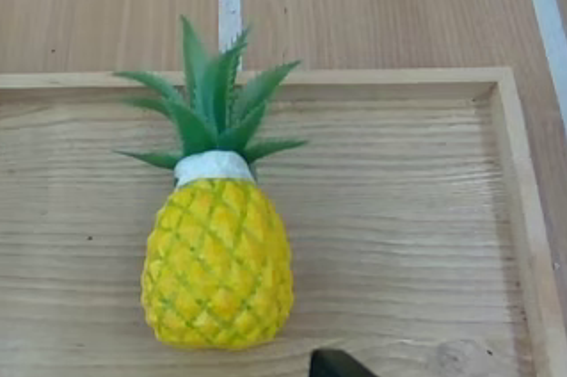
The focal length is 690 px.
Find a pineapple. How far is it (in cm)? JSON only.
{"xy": [215, 269], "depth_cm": 24.1}
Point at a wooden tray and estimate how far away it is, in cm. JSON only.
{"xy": [409, 207], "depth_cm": 30.6}
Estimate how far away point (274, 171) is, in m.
0.318
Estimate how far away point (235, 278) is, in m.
0.240
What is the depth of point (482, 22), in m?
0.353
